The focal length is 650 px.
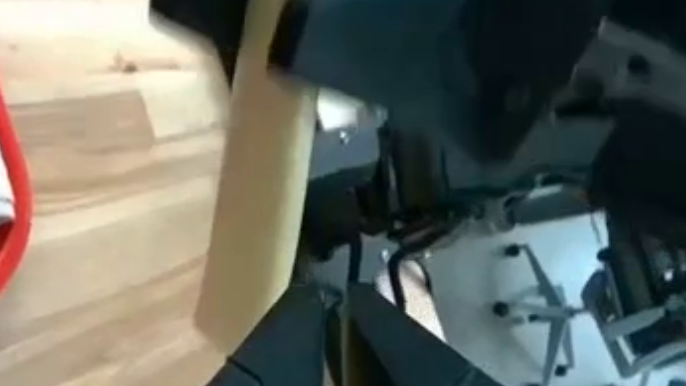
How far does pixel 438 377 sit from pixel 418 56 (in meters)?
0.057

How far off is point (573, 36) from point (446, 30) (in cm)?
3.5

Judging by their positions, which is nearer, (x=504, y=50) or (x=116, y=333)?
(x=504, y=50)

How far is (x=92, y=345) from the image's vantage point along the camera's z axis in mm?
333

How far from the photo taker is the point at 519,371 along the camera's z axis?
10.930 feet

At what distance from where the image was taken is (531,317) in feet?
11.038

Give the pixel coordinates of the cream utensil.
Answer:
(243, 297)

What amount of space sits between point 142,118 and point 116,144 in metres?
0.030

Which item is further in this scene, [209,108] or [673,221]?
[209,108]

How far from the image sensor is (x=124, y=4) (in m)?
0.419

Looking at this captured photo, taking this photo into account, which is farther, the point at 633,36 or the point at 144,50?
the point at 144,50

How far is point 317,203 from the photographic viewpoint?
1.536ft

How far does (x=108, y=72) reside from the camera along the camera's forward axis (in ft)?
1.289

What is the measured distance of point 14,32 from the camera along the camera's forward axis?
1.129 feet

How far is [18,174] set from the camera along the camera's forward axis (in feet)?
0.998

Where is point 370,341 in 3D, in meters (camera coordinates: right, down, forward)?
(0.003, 0.019, 0.084)

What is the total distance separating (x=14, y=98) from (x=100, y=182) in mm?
66

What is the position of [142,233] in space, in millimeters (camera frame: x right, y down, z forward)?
(-122, 25, 380)
